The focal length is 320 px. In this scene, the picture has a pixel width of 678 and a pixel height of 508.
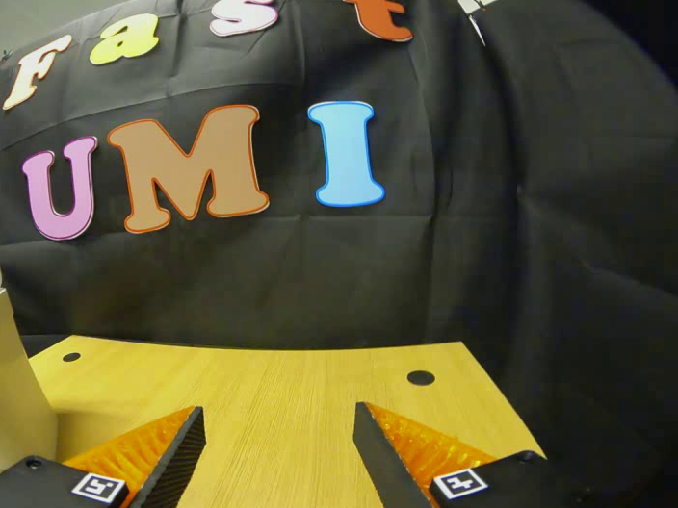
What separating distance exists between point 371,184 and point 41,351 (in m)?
1.015

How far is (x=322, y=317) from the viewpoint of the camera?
0.768 metres

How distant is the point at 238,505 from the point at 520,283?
86.7 cm

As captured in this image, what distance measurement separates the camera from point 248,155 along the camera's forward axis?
693 mm

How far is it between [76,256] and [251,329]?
1.807 ft

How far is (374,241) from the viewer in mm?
752

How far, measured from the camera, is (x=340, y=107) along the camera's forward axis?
0.700 m

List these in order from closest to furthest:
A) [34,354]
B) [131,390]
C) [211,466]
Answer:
[211,466], [131,390], [34,354]

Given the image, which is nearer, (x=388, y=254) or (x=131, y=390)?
(x=131, y=390)

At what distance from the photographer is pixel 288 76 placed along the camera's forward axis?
2.215 feet

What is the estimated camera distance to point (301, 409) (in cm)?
47.0

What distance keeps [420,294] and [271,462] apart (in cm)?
57.3

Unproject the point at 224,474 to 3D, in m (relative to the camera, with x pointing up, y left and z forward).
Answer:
(-0.319, 0.130, 0.292)

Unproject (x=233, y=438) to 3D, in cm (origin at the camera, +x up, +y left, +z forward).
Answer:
(-30.6, 14.3, 37.4)

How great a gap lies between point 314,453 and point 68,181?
927 millimetres

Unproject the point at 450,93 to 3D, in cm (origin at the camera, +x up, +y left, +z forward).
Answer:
(48.8, -32.1, 71.6)

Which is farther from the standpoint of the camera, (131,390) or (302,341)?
(302,341)

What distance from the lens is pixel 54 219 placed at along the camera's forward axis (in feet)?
1.954

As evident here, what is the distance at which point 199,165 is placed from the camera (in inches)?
26.86

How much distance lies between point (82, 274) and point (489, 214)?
111.4 cm

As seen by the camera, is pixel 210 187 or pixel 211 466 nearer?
pixel 211 466

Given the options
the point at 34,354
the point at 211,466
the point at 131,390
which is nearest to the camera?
the point at 211,466

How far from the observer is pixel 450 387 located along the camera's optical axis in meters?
0.546
